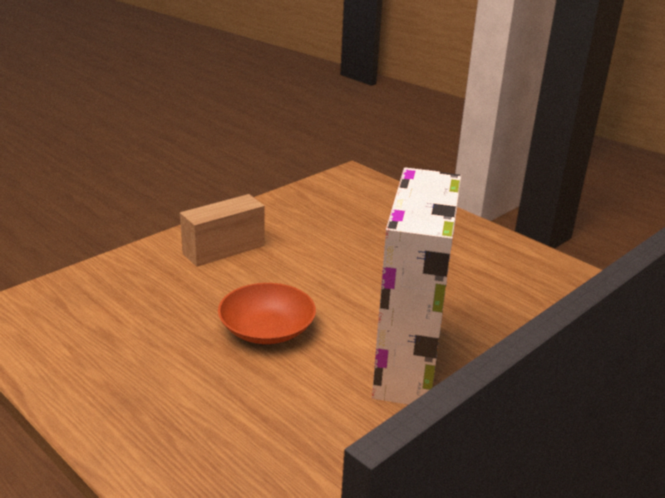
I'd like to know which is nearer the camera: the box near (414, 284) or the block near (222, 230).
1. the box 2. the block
1. the box
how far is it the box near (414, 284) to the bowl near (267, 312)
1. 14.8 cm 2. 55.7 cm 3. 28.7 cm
3. 28.7 cm
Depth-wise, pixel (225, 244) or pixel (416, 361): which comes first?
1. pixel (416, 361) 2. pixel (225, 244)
1. pixel (416, 361)
